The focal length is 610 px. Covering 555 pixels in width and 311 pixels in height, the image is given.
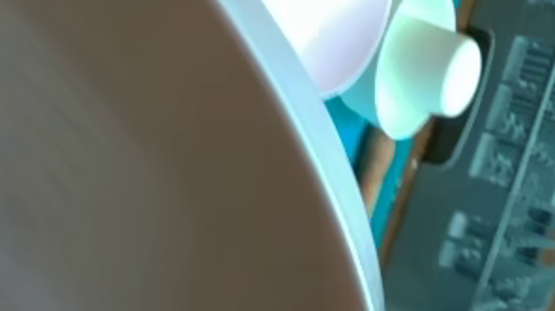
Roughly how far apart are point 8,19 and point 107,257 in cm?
4.7

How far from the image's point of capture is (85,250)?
12.5 centimetres

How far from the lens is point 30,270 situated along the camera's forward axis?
13.0 centimetres

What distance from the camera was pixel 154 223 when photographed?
11.8 centimetres

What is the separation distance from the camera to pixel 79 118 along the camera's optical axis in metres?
0.114

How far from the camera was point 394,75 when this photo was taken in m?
0.409

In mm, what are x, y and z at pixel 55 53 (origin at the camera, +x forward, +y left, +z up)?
(108, 36, 17)

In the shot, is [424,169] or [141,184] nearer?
[141,184]

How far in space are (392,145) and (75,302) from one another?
394 millimetres

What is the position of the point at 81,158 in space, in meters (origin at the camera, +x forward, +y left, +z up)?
(0.117, 0.035, 0.000)

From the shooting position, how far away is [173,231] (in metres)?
0.118

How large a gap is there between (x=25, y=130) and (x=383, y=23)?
29.2 cm

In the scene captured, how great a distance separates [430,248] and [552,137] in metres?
0.368

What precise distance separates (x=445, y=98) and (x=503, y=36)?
23.5cm

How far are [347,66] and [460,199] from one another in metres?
0.287

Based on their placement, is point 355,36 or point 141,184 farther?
point 355,36

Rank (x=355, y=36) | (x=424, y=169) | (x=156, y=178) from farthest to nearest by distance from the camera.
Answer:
(x=424, y=169)
(x=355, y=36)
(x=156, y=178)

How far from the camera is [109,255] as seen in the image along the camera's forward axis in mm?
124

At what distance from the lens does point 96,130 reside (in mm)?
114

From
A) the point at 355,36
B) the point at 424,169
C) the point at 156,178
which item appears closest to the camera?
the point at 156,178

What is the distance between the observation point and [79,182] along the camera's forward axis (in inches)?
4.71

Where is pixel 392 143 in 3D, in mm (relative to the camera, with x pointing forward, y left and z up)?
(498, -97, 10)
